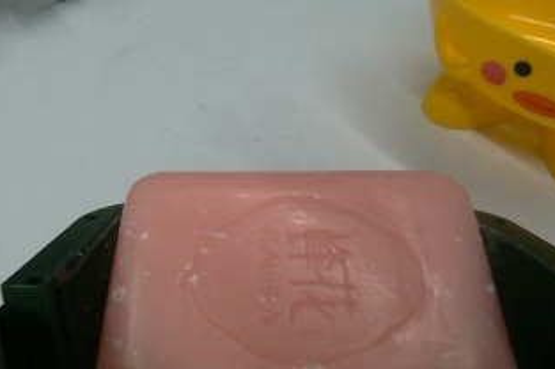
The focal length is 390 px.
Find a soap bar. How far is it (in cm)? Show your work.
Position in the image: (302, 307)
Edges: (109, 298), (495, 298)
Span in the image = 495 − 109 = 386 px
True span ≈ 7.2 cm
Distance = focal length × true span / span in the image = 390 × 7.2 / 386 = 7.3 cm
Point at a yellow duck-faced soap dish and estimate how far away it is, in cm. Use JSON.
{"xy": [538, 55], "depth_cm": 11.9}
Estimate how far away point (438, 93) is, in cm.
17.5
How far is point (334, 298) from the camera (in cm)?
6.9
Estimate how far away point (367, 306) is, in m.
0.069
